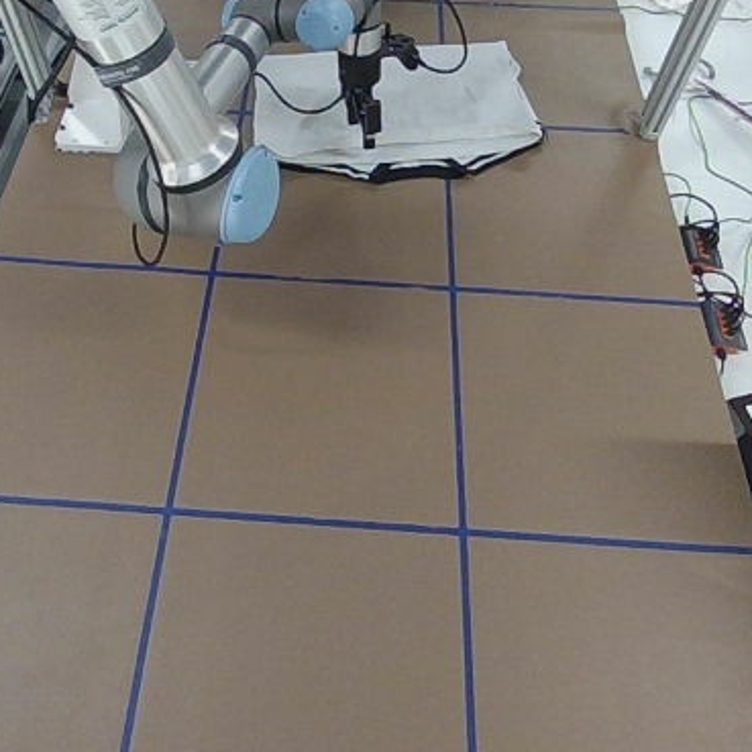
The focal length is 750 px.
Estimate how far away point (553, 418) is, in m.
1.11
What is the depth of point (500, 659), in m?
0.92
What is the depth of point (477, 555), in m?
0.99
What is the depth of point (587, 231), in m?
1.31
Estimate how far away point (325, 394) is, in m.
1.12
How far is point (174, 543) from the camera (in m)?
1.00
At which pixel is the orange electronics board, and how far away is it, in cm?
(702, 249), 138.1 cm
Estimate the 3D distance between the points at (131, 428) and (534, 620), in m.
0.60
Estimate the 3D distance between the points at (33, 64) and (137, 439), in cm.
74.7
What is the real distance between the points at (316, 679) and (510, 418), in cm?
45.0
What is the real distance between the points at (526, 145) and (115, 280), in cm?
78.9
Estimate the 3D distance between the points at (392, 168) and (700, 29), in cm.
55.0
